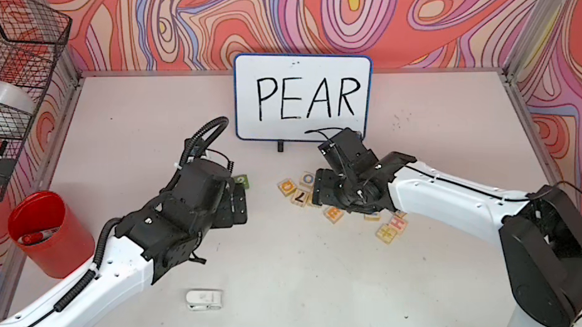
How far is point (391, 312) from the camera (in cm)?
85.2
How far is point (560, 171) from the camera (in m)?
1.08
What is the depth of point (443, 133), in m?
1.10
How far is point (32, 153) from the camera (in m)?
1.07
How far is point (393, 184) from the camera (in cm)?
63.5
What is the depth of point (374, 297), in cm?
85.8
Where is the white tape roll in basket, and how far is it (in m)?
(11, 108), 0.713 m
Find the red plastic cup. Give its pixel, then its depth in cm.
(41, 223), 80.4 cm
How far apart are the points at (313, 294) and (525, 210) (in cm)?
47.0
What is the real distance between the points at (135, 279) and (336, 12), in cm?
81.7
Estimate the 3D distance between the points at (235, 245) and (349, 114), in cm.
37.9
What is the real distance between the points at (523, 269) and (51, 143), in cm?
104.7
